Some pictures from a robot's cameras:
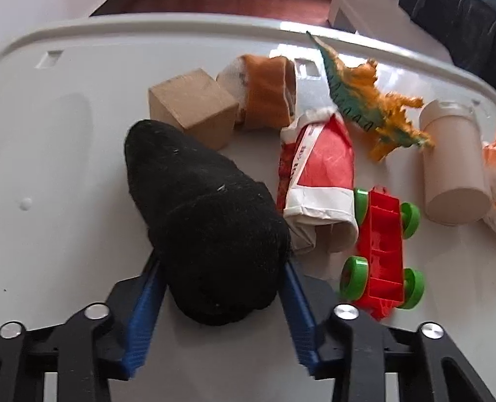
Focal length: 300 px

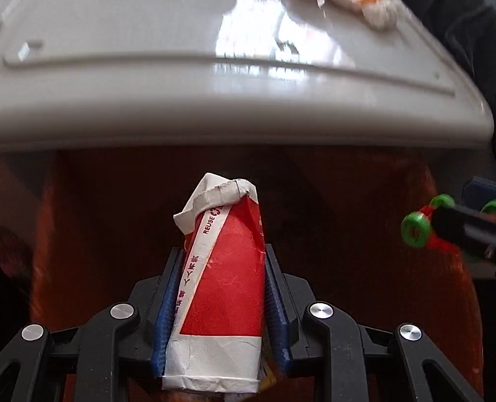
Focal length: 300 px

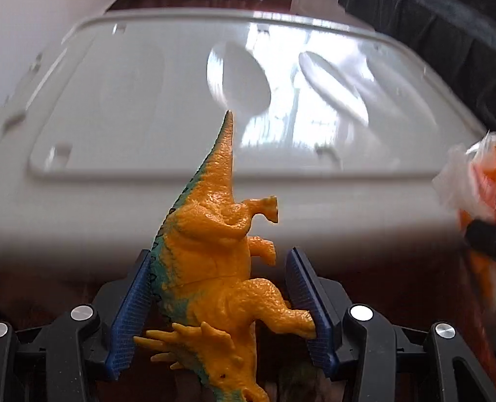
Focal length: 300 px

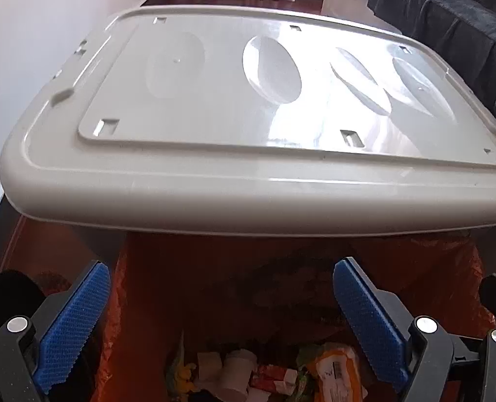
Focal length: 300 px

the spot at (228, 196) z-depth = 20.3 cm
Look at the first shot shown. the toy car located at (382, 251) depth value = 12.9 cm
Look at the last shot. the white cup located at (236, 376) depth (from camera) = 38.5 cm
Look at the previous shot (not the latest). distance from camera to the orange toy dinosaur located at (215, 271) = 9.6 cm
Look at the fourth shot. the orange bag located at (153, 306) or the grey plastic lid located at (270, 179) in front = the grey plastic lid
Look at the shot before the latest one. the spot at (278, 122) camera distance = 27.4 cm
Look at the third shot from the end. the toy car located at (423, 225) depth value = 13.3 cm
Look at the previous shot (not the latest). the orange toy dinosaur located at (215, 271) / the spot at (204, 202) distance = 2.5 cm
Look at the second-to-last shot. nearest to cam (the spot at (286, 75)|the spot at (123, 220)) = the spot at (123, 220)
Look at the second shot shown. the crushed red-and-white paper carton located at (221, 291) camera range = 8.9 cm
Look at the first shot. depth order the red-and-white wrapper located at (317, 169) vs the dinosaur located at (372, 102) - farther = the dinosaur
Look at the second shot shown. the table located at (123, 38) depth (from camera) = 20.5 cm
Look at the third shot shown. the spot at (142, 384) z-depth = 35.3 cm
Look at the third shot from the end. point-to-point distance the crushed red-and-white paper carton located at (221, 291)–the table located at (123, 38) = 21.9 cm
